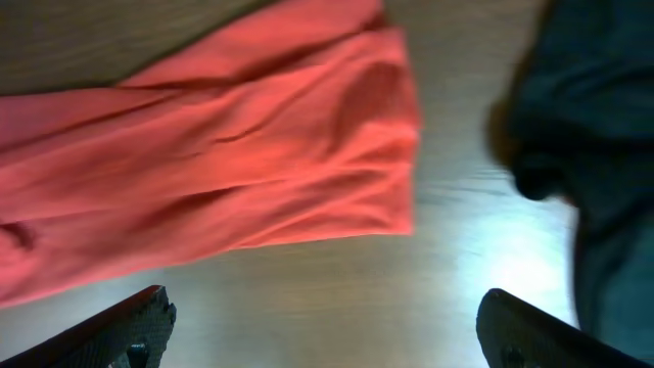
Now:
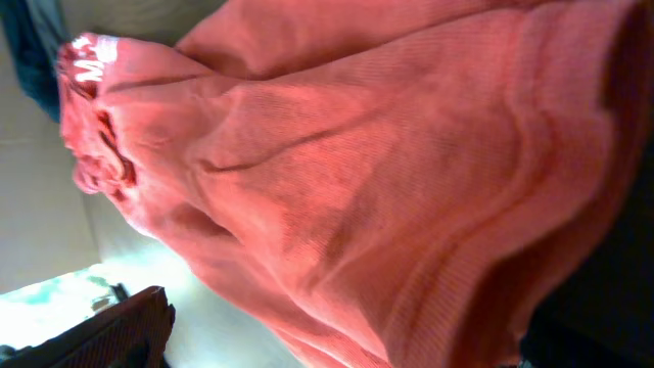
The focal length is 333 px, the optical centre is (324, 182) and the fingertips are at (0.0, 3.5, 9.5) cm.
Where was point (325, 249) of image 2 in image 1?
[329, 135]
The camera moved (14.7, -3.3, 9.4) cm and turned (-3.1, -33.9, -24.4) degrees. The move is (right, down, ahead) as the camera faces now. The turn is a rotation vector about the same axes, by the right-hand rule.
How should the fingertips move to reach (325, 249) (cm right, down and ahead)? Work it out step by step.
Same point in image 1: (329, 135)
Lens distortion: small
Without the rotation = (329, 135) rotated by (3.1, 33.9, 24.4) degrees = (580, 161)
Shift in x = 580 - 325 = 255 px
Pixels from centre = 580 - 324 = 256 px
Depth = (focal length * move right - pixels from centre * move ahead) / shift = (333 * 14.7 - 256 * 9.4) / 255 = (4895.1 - 2406.4) / 255 = 2488.7 / 255 = 9.8 cm
Right of the camera = (x - centre x) * depth / focal length = (325 - 324) * 9.8 / 333 = 0.0 cm
Down from the camera = (y - centre y) * depth / focal length = (249 - 182) * 9.8 / 333 = 2.0 cm
Offset = (right, down, depth) - fingertips = (0.0, 2.0, 9.8) - (0.0, 3.5, 9.5) = (0.0, -1.5, 0.3) cm
Is that point where the fingertips would close? maybe
